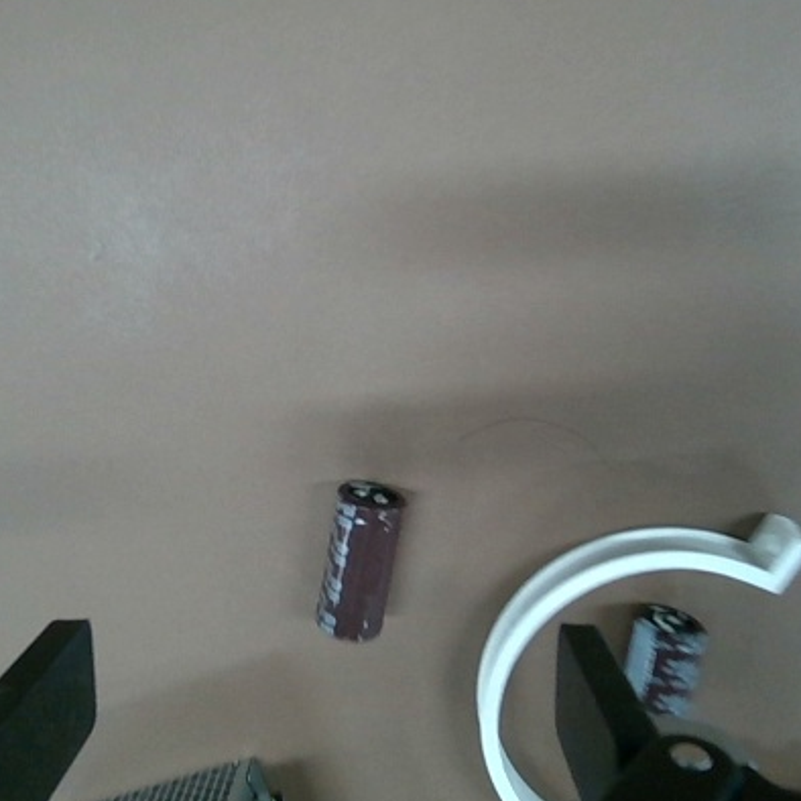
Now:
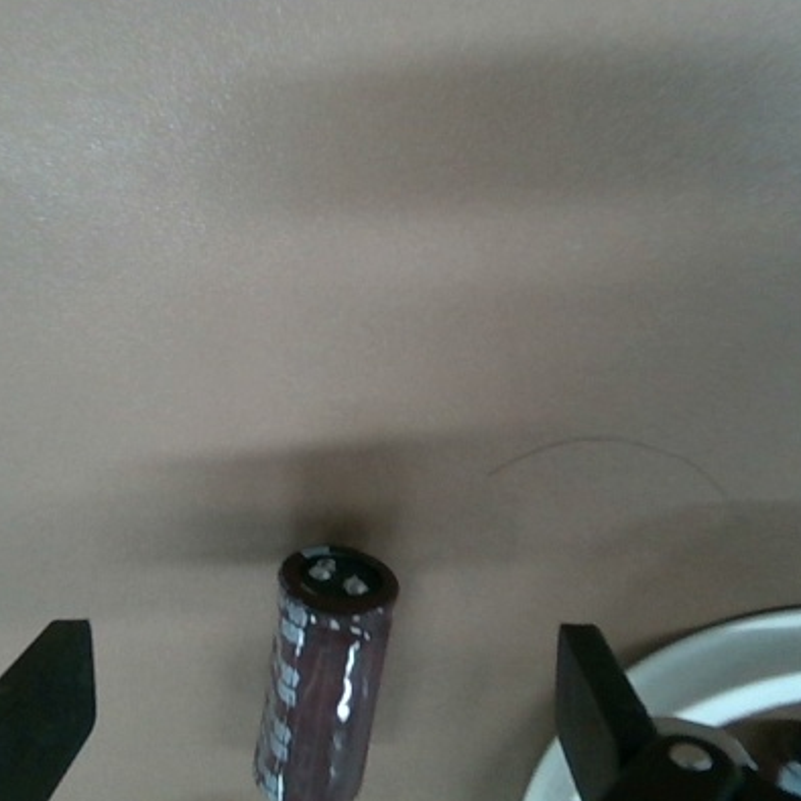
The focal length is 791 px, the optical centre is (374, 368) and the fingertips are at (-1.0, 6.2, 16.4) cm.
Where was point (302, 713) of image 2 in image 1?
[348, 572]
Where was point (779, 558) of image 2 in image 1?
[633, 495]
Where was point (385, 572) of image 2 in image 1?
[398, 496]
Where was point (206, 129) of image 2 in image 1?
[321, 227]
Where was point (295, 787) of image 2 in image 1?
[342, 621]
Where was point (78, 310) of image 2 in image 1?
[230, 332]
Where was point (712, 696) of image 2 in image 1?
[588, 569]
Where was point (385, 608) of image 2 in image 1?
[399, 511]
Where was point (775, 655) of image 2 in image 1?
[627, 549]
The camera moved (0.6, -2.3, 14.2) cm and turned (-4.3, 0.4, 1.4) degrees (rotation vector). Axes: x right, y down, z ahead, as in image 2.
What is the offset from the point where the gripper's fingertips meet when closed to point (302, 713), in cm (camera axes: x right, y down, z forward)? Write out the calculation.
In image 1: (348, 572)
Lens distortion: small
With the camera's turn undone = (348, 572) rotated by (4.3, -0.4, -1.4) degrees = (347, 510)
Disparity in y = 510 - 713 = -203 px
Pixels from centre = 510 - 368 = 142 px
Depth = (focal length * move down - pixels from centre * move ahead) / disparity = (791 * (-2.3) - 142 * 14.2) / (-203) = (-1819.3 - 2016.4) / (-203) = -3835.7 / (-203) = 18.9 cm
Right of the camera = (x - centre x) * depth / focal length = (302 - 374) * 18.9 / 791 = -1.7 cm
Down from the camera = (y - centre y) * depth / focal length = (713 - 368) * 18.9 / 791 = 8.2 cm
From the fingertips = (right, down, depth) - fingertips = (-1.7, 8.2, 18.9) - (-1.0, 6.2, 16.4) = (-0.7, 2.0, 2.5) cm
Between the fingers? no
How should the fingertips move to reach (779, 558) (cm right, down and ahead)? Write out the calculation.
In image 1: (633, 495)
Lens distortion: small
With the camera's turn undone = (633, 495) rotated by (4.3, -0.4, -1.4) degrees = (627, 428)
Disparity in x = 627 - 779 = -152 px
Pixels from centre = 627 - 374 = 253 px
Depth = (focal length * move right - pixels from centre * move ahead) / disparity = (791 * 0.6 - 253 * 14.2) / (-152) = (474.6 - 3592.6) / (-152) = -3118 / (-152) = 20.5 cm
Right of the camera = (x - centre x) * depth / focal length = (779 - 374) * 20.5 / 791 = 10.5 cm
Down from the camera = (y - centre y) * depth / focal length = (558 - 368) * 20.5 / 791 = 4.9 cm
From the fingertips = (right, down, depth) - fingertips = (10.5, 4.9, 20.5) - (-1.0, 6.2, 16.4) = (11.5, -1.3, 4.1) cm
Between the fingers? no
